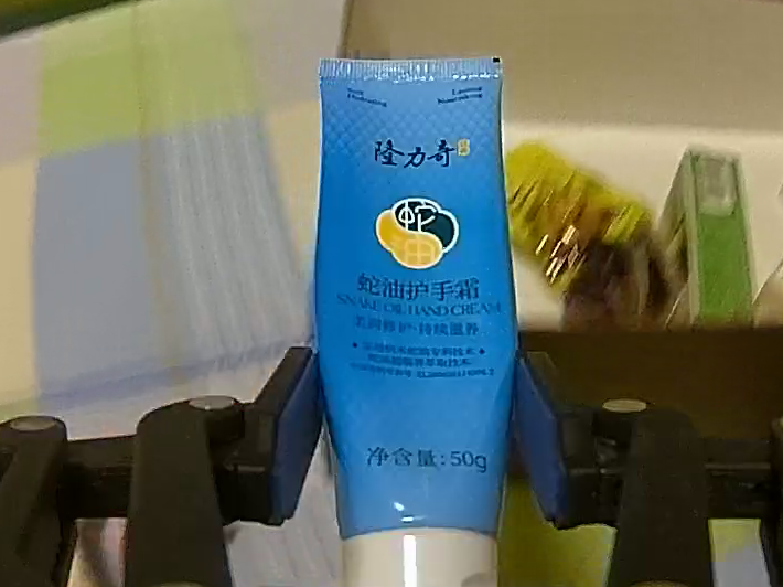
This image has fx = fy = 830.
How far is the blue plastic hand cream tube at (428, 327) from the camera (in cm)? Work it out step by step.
Real span ≈ 3.9 cm
Opposite edges: (313, 327), (516, 327)
Span in pixels = 516 - 313 = 203 px
Depth = focal length * real span / span in pixels = 830 * 3.9 / 203 = 15.9 cm
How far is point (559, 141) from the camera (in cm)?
50.1
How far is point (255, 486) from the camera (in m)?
0.101
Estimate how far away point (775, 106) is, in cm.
50.0
